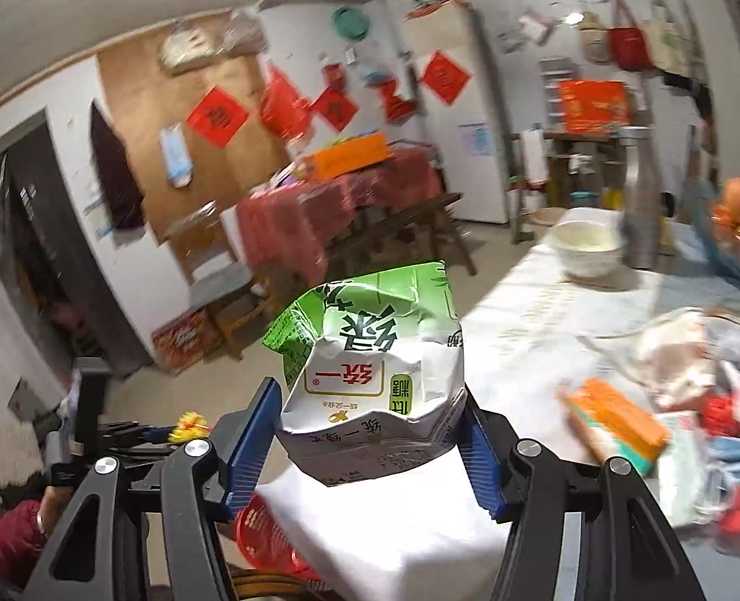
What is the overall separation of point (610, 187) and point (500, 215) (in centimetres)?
91.4

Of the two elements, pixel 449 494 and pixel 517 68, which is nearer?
pixel 449 494

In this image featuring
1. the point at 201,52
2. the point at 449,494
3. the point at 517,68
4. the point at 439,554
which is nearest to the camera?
the point at 439,554

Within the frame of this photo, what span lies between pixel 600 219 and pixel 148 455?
77.5cm

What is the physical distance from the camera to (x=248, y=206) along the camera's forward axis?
170.3 centimetres

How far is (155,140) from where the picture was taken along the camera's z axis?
1510 millimetres

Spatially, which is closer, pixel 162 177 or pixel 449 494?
pixel 449 494

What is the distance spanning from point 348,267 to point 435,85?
1.629 m

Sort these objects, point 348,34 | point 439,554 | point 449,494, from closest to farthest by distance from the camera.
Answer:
point 439,554 → point 449,494 → point 348,34

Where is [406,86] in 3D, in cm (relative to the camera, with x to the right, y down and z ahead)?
(30.0, -173.1, 228.1)

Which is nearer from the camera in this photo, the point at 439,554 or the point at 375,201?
the point at 439,554

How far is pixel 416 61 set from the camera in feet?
6.556

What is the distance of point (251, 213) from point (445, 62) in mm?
1685

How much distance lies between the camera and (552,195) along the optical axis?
6.000 feet

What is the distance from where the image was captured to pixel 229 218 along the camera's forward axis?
1.972 m

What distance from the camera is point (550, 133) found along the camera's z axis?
1.590 m

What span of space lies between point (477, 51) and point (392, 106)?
0.931 meters

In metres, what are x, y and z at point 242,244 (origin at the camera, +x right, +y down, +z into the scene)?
(-0.815, -0.359, 1.989)

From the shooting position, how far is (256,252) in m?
1.852

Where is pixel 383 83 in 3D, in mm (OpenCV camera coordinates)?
(120, -1871, 2418)

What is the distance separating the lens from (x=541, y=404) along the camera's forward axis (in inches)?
9.78

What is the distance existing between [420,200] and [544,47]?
1488 mm

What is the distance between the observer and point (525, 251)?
1.956 metres
